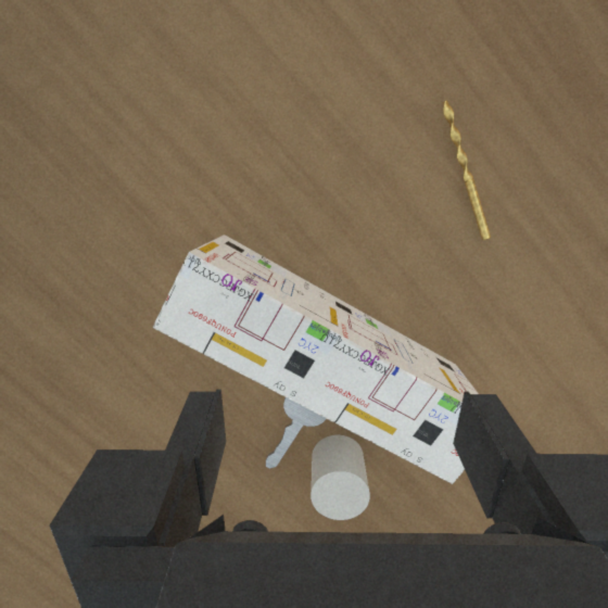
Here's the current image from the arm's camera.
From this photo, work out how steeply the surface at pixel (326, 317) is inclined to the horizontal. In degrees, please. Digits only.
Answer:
90
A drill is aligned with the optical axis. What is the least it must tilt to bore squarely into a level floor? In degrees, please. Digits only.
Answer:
16
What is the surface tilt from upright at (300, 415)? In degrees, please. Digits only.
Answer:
89
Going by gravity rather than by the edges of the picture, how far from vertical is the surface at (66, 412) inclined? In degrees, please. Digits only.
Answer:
90
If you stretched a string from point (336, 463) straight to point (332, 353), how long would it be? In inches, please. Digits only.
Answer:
3.0
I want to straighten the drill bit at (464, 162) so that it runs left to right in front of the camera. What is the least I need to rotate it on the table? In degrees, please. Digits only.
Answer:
67
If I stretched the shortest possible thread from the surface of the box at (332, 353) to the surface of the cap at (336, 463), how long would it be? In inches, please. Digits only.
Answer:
1.2
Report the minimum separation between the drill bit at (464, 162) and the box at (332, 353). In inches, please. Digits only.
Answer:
2.2
